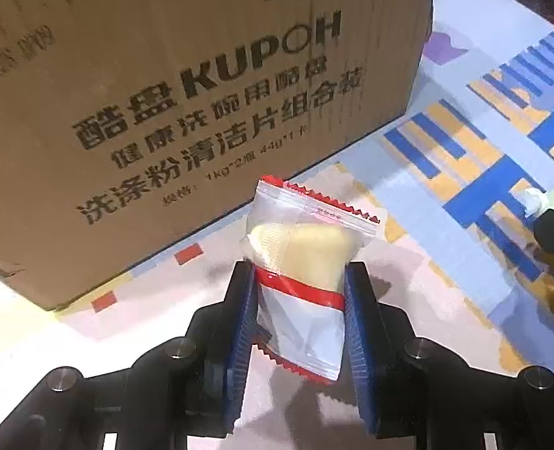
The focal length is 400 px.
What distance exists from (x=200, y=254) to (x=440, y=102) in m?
0.172

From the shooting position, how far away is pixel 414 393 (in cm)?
7.3

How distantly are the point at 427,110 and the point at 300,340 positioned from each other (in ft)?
0.573

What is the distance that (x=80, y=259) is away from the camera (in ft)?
0.515

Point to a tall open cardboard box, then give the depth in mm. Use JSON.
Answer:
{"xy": [148, 69], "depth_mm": 108}

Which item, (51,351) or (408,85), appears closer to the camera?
(51,351)

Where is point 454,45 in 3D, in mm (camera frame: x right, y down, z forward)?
(135, -134, 259)

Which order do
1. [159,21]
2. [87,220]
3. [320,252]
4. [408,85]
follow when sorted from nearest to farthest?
[159,21] < [320,252] < [87,220] < [408,85]

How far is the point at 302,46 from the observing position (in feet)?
0.441

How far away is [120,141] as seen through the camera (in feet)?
0.404

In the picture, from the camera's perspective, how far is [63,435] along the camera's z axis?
0.056 metres

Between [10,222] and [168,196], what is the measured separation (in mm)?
66

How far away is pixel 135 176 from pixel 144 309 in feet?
0.231

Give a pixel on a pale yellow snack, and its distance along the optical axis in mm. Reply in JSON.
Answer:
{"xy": [300, 270], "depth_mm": 117}

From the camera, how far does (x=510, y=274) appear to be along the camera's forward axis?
6.79 inches

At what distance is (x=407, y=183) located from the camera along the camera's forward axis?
203 millimetres

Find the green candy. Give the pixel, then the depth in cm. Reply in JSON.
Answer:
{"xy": [551, 200], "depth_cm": 13.3}

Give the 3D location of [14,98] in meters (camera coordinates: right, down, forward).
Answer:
(-0.073, -0.032, 0.089)

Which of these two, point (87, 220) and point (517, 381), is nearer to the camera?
point (517, 381)

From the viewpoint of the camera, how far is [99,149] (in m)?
0.120
